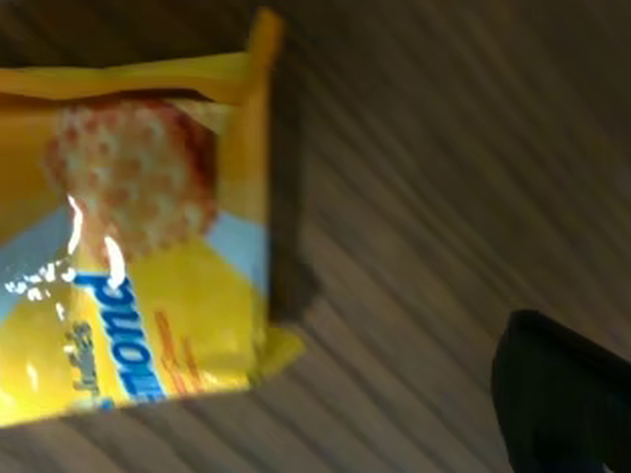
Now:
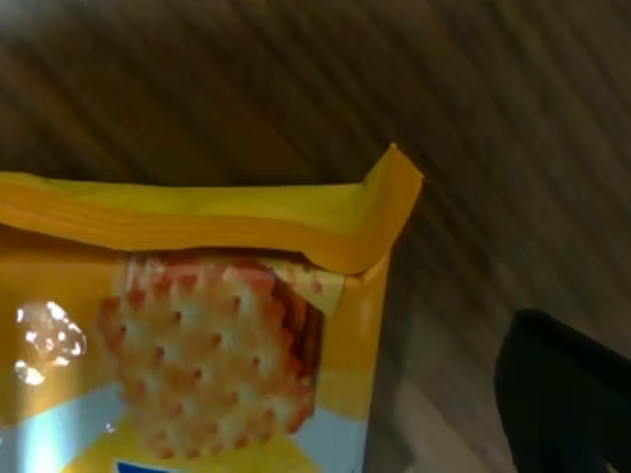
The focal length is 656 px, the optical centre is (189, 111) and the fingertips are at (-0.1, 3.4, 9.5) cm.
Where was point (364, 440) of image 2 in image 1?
[263, 240]
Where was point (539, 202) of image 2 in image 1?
[392, 57]
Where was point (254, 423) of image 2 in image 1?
[173, 228]
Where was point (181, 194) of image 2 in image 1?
[105, 70]
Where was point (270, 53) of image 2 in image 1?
out of view
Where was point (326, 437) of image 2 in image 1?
[232, 237]
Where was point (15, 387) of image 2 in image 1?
out of view
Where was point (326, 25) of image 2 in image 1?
out of view
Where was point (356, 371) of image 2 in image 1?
[248, 180]
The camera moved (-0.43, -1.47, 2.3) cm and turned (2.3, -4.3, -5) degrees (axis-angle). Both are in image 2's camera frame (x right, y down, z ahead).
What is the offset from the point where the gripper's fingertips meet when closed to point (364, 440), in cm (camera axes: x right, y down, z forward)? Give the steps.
Match in image 1: (263, 240)
Lens distortion: small
Without the rotation = (263, 240) rotated by (-2.3, 4.3, 5) degrees = (301, 277)
Disparity in y = 277 − 440 = -163 px
Pixels from centre = 277 − 111 = 166 px
Depth = (focal length × move down − pixels from centre × move ahead) / disparity = (656 × (-1.47) − 166 × 2.3) / (-163) = (-964.32 − 381.8) / (-163) = -1346.12 / (-163) = 8.3 cm
Right of the camera = (x − centre x) × depth / focal length = (364 − 189) × 8.3 / 656 = 2.2 cm
Down from the camera = (y − centre y) × depth / focal length = (440 − 111) × 8.3 / 656 = 4.2 cm
Offset = (right, down, depth) − fingertips = (2.2, 4.2, 8.3) − (-0.1, 3.4, 9.5) = (2.3, 0.8, -1.2) cm
Between the fingers? maybe
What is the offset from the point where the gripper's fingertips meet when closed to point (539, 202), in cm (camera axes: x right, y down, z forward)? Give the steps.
Match in image 1: (392, 57)
Lens distortion: small
Without the rotation = (392, 57) rotated by (-2.3, 4.3, 5) degrees = (450, 103)
Disparity in y = 103 − 202 = -99 px
Pixels from centre = 103 − 111 = -8 px
Depth = (focal length × move down − pixels from centre × move ahead) / disparity = (656 × (-1.47) − (-8) × 2.3) / (-99) = (-964.32 − (-18.4)) / (-99) = -945.92 / (-99) = 9.6 cm
Right of the camera = (x − centre x) × depth / focal length = (539 − 189) × 9.6 / 656 = 5.1 cm
Down from the camera = (y − centre y) × depth / focal length = (202 − 111) × 9.6 / 656 = 1.3 cm
Offset = (right, down, depth) − fingertips = (5.1, 1.3, 9.6) − (-0.1, 3.4, 9.5) = (5.2, -2.1, 0.1) cm
Between the fingers? no
